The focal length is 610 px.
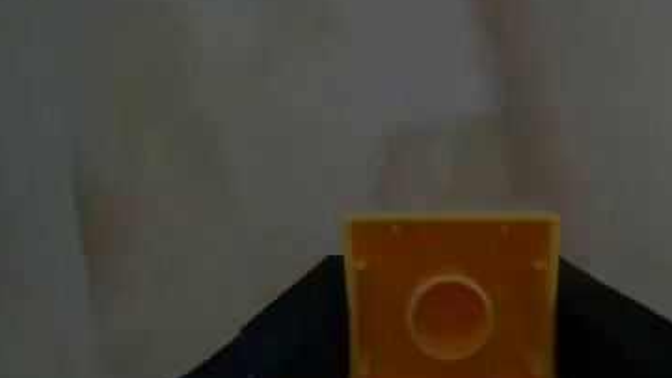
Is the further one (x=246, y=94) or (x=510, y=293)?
(x=246, y=94)

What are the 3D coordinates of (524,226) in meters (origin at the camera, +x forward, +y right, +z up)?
(0.085, 0.027, -0.005)

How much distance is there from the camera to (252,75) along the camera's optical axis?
0.190m

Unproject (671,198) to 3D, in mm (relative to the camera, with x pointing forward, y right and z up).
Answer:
(179, 104, -3)

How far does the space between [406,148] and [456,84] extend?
25mm

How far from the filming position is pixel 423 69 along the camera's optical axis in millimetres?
186

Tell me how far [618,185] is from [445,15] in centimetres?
7.5

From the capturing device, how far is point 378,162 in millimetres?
185

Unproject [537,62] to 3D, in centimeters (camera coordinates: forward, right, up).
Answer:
(18.4, 6.3, 4.0)

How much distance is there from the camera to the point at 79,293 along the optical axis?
18.9cm

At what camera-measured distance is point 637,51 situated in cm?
18.2

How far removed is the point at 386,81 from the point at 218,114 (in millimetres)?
53

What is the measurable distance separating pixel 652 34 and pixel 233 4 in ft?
0.435

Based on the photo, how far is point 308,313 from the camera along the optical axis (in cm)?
8.2

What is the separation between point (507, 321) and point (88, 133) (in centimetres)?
15.0

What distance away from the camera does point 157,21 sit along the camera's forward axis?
19.3 centimetres

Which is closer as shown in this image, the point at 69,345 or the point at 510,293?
the point at 510,293

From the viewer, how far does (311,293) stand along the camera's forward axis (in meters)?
0.090

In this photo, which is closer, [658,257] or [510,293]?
[510,293]

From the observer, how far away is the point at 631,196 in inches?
7.06

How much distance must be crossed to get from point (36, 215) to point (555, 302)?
6.38 inches
